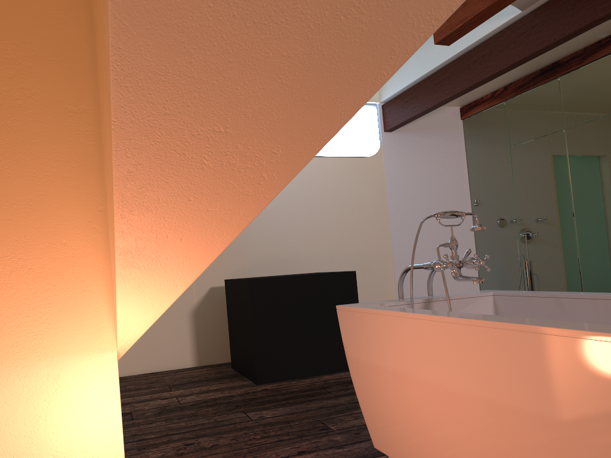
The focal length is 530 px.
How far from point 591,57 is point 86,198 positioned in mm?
4378

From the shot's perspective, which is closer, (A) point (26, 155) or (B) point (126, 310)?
(B) point (126, 310)

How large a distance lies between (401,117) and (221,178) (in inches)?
178

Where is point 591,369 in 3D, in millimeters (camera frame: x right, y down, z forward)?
(591, 247, 1093)

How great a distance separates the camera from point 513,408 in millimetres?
1322

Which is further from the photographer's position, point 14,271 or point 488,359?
point 14,271

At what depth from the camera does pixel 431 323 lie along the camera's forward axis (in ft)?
5.29

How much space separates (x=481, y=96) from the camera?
5.72 meters

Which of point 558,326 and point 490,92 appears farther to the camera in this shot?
point 490,92

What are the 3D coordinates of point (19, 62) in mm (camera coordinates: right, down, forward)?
(-908, -596, 1678)

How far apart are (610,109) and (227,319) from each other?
142 inches

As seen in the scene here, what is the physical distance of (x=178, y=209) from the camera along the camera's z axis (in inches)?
45.4

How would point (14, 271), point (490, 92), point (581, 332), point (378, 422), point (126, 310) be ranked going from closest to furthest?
point (581, 332) → point (126, 310) → point (14, 271) → point (378, 422) → point (490, 92)

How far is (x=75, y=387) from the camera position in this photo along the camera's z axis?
65.5 inches

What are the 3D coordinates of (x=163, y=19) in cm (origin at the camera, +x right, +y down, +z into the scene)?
(-21, -34, 78)

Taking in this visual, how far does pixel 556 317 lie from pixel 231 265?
332 centimetres

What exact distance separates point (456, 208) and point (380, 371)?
427 centimetres

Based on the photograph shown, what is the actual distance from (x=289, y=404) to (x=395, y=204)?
2965 millimetres

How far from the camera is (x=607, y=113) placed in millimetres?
4331

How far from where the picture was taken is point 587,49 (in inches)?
176

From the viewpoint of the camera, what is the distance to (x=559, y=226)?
4.83 m

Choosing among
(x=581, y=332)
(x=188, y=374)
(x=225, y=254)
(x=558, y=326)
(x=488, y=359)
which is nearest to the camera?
(x=581, y=332)

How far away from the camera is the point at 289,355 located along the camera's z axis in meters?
3.91
